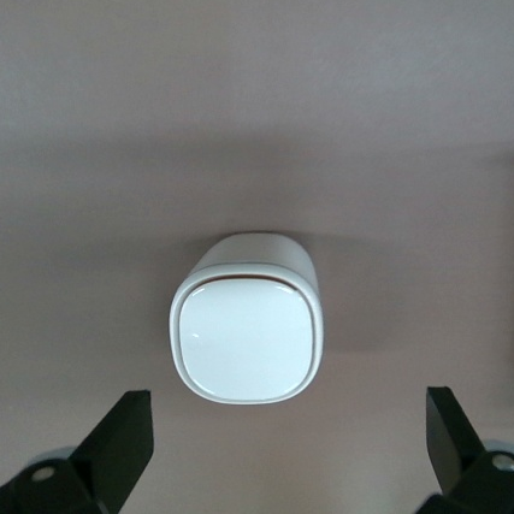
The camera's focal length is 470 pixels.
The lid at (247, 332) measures 11.6 centimetres across.
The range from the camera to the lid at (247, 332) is 39.6 centimetres.
